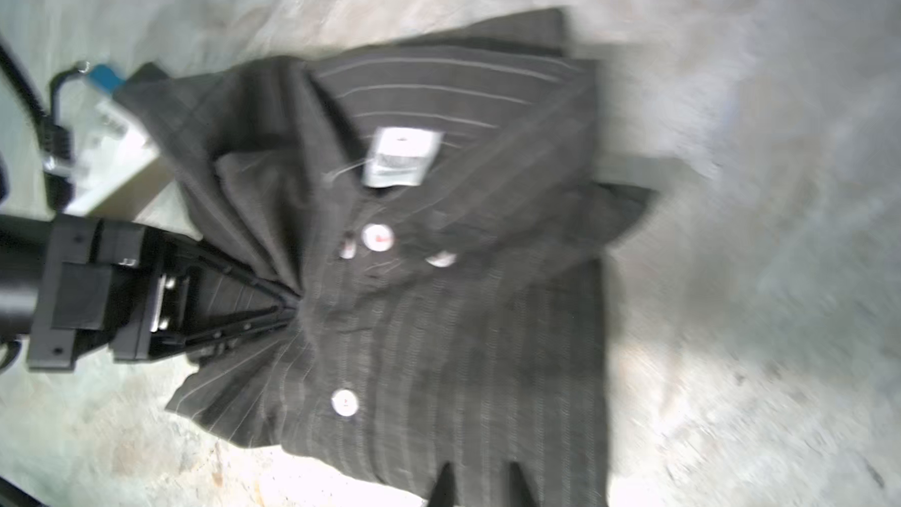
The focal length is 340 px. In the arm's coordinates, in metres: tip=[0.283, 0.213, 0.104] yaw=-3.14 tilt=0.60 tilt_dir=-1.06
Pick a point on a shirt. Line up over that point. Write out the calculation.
Shirt: at (439, 354)
Where the gripper would land: (473, 480)
Gap right in the picture ≈ -0.036 m
Gap up in the picture ≈ 0.023 m
Picture right, in the arm's axes = (cos(yaw), sin(yaw)) = (cos(-3.14), sin(-3.14)) = (-1.000, -0.002)
Picture up, in the arm's axes = (-sin(yaw), cos(yaw)) = (0.002, -1.000)
Move = gap right · picture right + gap up · picture up = -0.036 · (-1.000, -0.002) + 0.023 · (0.002, -1.000) = (0.036, -0.023) m
Target = tip + move = (0.283, 0.213) + (0.036, -0.023) = (0.319, 0.190) m
Length of the move = √(0.036² + (-0.023)²) = 0.043 m
Already lined up (within 0.02 m)? 0.043 ≥ 0.02, so no
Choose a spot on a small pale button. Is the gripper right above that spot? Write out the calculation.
Small pale button: at (439, 260)
Where the gripper would land: (473, 480)
Gap right in the picture ≈ -0.035 m
Gap up in the picture ≈ 0.065 m
Picture right, in the arm's axes = (cos(yaw), sin(yaw)) = (cos(-3.14), sin(-3.14)) = (-1.000, -0.002)
Picture up, in the arm's axes = (-sin(yaw), cos(yaw)) = (0.002, -1.000)
Move = gap right · picture right + gap up · picture up = -0.035 · (-1.000, -0.002) + 0.065 · (0.002, -1.000) = (0.035, -0.065) m
Target = tip + move = (0.283, 0.213) + (0.035, -0.065) = (0.318, 0.148) m
Length of the move = √(0.035² + (-0.065)²) = 0.074 m
Lined up (within 0.02 m)? 0.074 ≥ 0.02, so no
